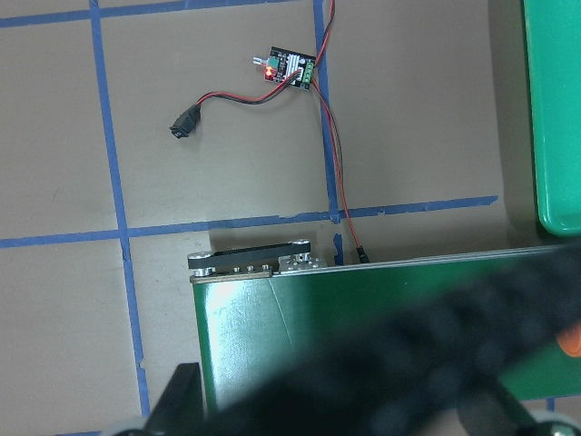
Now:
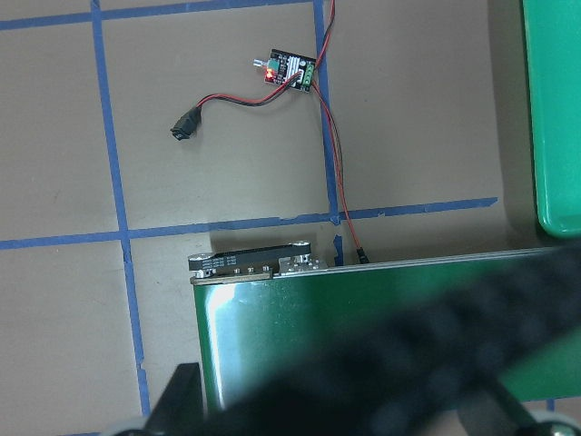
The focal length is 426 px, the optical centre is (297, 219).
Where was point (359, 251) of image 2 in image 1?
[359, 249]
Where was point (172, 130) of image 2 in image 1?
[172, 128]
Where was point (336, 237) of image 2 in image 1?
[336, 236]
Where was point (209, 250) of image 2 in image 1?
[208, 248]
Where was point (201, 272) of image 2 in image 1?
[200, 271]
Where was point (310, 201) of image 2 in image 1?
[310, 199]
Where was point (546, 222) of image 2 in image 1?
[546, 220]
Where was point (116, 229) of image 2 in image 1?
[115, 227]
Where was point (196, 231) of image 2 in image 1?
[196, 229]
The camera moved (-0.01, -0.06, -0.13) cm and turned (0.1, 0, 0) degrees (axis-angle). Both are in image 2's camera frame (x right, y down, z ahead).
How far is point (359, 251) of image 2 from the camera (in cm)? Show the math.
In image 1: (359, 249)
Lens distortion: small
Without the rotation = (359, 249) rotated by (-0.1, 0, 0) degrees = (359, 250)
Disparity in y = 250 − 251 = -1 px, too small to triangulate
Estimated depth ≈ 48.3 cm
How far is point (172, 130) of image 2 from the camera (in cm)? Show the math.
In image 1: (172, 128)
Lens distortion: small
Without the rotation = (172, 128) rotated by (-0.1, 0, 0) degrees = (172, 129)
Disparity in y = 129 − 130 = -1 px, too small to triangulate
Estimated depth ≈ 44.4 cm
